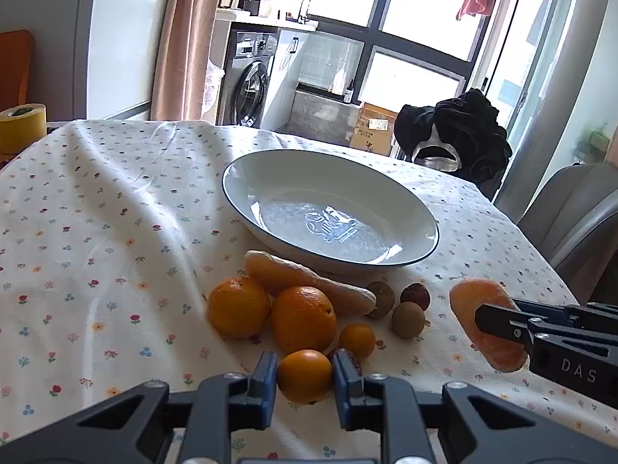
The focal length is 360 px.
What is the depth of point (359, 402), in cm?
9.8
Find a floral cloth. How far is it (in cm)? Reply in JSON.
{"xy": [62, 290], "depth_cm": 21.3}
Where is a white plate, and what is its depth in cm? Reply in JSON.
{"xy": [331, 213], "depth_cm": 37.1}
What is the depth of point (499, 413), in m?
0.076
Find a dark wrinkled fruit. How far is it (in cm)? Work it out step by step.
Location: (385, 297)
Opposite edges: (380, 281), (381, 317)
Size in the image = √((381 - 380)² + (317 - 281)²) = 36 px
Actual size ≈ 2.8 cm
Depth = focal length × actual size / size in the image = 360 × 2.8 / 36 = 28.0 cm
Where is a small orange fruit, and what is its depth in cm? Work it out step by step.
Location: (238, 304)
Opposite edges: (208, 307), (270, 307)
Size in the image = 270 - 208 = 62 px
Actual size ≈ 3.8 cm
Depth = focal length × actual size / size in the image = 360 × 3.8 / 62 = 22.1 cm
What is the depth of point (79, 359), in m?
0.182
